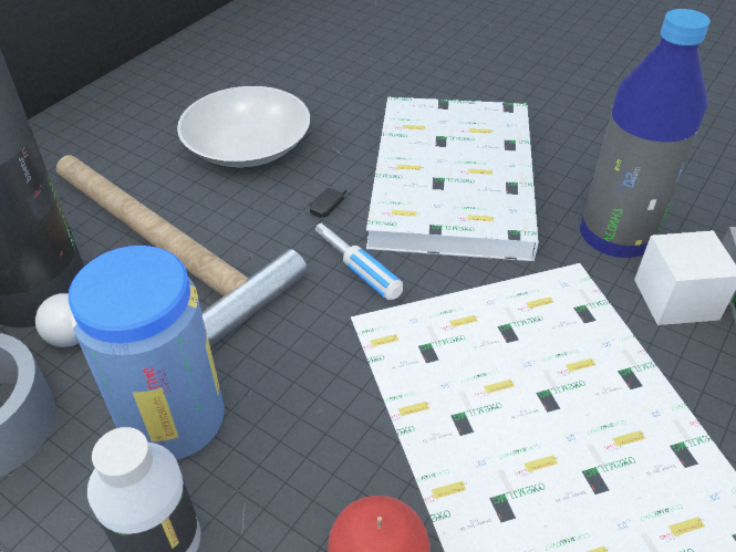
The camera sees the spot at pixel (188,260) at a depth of 62 cm.
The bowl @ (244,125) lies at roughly 80 cm from the camera.
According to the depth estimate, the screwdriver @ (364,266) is 62 cm from the camera.
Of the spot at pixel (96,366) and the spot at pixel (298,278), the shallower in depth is the spot at pixel (96,366).
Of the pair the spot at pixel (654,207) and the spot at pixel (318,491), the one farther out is the spot at pixel (654,207).
